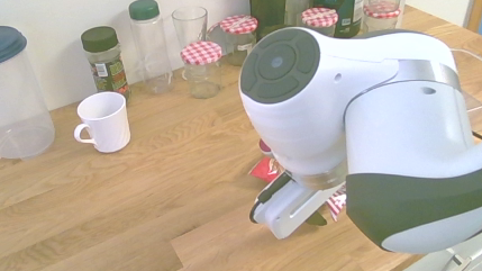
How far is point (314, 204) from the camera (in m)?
0.514
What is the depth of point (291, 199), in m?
0.475
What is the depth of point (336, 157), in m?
0.412
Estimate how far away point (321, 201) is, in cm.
52.3
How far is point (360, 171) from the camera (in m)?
0.327
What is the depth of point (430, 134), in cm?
30.6
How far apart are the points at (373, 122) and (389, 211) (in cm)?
6.8
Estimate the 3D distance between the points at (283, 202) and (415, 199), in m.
0.203
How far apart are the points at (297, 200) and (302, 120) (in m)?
0.165
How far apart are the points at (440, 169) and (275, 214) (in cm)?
22.1
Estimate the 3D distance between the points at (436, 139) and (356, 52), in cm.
8.8
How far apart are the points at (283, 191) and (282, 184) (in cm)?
1.5
